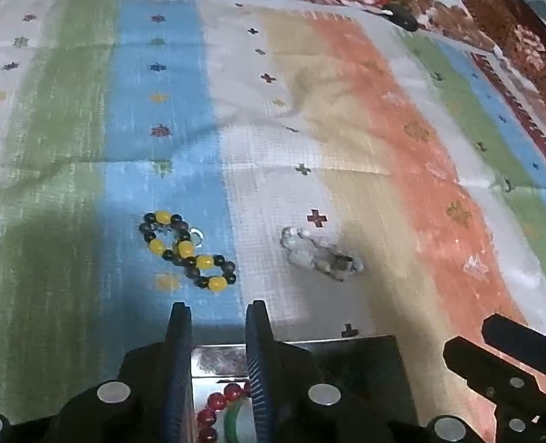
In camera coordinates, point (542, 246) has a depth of 48.0 centimeters.
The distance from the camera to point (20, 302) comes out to 26.2 centimeters.
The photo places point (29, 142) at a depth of 35.3 centimeters.
